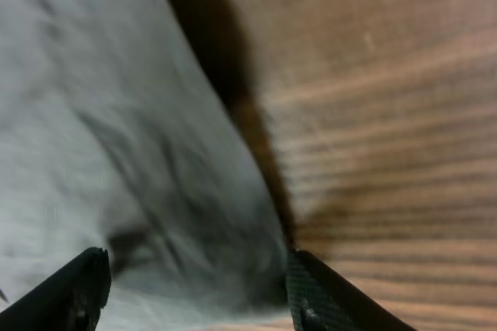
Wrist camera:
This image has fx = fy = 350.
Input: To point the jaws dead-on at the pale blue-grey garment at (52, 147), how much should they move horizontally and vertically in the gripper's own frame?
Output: left: 4.4cm / up: 2.5cm
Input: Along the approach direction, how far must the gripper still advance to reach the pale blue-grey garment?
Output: 2.2cm
